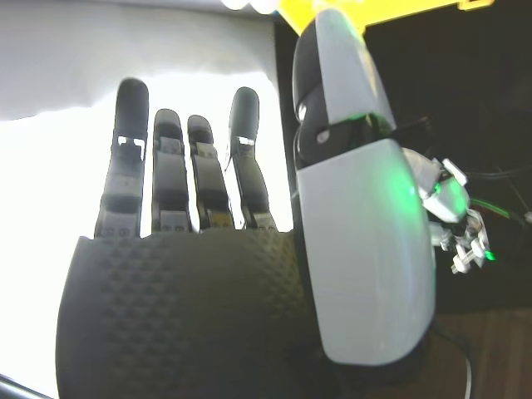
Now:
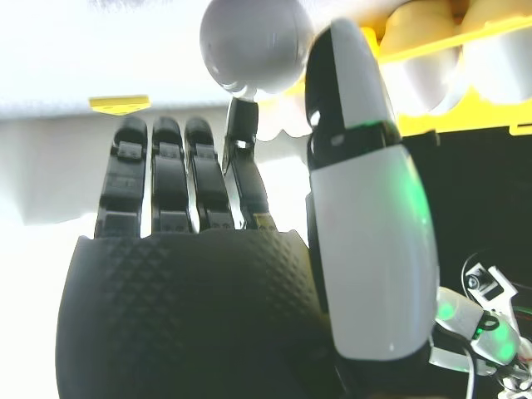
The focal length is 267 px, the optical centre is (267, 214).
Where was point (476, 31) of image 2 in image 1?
out of view
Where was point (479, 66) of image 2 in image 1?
out of view
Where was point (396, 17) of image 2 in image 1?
out of view
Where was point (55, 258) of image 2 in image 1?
[17, 166]
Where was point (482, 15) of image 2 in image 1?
out of view
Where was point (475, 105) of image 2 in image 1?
out of view
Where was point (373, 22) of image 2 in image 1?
out of view
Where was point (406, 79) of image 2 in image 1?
out of view
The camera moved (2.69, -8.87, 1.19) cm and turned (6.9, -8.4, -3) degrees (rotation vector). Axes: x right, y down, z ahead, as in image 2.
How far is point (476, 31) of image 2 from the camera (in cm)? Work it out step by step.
Same point in image 1: out of view, so can't triangulate
Depth by eye: about 10.3 cm
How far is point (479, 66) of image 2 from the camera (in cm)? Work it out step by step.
Same point in image 1: out of view, so can't triangulate
Depth by eye: about 11.7 cm
